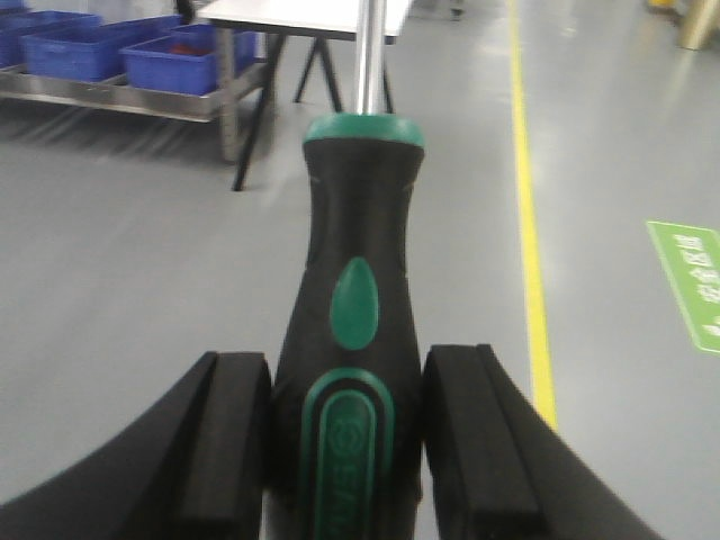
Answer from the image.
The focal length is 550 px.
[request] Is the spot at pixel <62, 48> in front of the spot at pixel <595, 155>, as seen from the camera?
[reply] Yes.
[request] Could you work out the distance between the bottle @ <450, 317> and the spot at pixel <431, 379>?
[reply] No bottle in view.
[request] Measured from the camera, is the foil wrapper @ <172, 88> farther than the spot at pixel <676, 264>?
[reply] Not found.
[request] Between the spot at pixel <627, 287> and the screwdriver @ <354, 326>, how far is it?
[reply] Approx. 204 centimeters.
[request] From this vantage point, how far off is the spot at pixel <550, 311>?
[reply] Approx. 179 centimeters.
